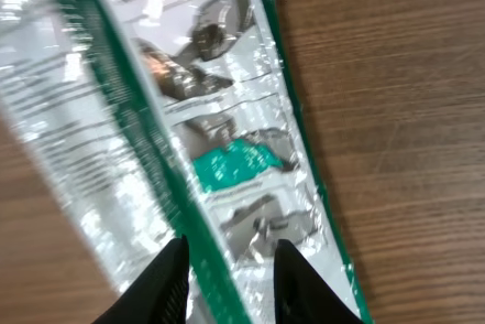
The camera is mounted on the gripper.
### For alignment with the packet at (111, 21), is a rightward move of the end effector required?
No.

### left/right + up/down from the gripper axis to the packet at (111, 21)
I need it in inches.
Move the gripper 1.9 inches left and 1.9 inches up.

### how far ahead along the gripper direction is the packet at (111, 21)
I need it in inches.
Around 3.0 inches forward.

